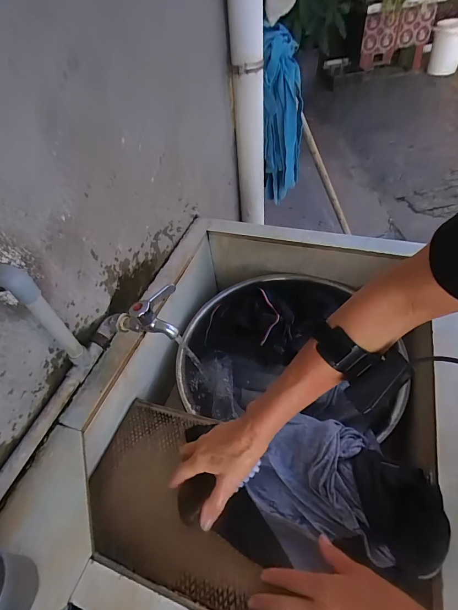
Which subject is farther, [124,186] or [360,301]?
[124,186]

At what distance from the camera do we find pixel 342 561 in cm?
34.6

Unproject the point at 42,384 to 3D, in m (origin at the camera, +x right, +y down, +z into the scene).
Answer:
(-0.246, 0.105, 0.440)

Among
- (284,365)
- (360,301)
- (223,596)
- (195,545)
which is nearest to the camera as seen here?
(360,301)

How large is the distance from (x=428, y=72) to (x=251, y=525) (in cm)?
241.7

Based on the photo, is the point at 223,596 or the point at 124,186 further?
the point at 124,186

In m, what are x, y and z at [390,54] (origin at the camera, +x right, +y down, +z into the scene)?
(0.907, -1.416, 1.879)

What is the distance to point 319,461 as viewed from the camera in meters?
0.425

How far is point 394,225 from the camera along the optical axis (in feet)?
5.361

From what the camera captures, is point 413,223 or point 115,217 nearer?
point 115,217

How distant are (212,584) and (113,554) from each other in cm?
13.8

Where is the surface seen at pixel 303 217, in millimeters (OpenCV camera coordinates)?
(389, -455, 1739)

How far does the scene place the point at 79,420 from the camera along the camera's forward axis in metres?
0.474

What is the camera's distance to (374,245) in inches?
25.04

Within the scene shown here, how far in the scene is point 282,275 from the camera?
0.734 m

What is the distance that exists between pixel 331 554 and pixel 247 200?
0.850 m

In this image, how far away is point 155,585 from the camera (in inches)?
15.67

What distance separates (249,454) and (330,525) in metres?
0.127

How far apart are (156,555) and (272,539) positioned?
15.0 centimetres

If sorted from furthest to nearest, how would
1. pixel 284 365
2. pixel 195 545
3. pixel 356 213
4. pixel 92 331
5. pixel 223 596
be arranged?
1. pixel 356 213
2. pixel 284 365
3. pixel 92 331
4. pixel 195 545
5. pixel 223 596

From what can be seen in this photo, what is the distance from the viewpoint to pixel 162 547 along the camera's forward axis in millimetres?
423

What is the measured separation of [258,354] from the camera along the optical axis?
61.8cm

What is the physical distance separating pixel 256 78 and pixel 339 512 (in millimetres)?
807
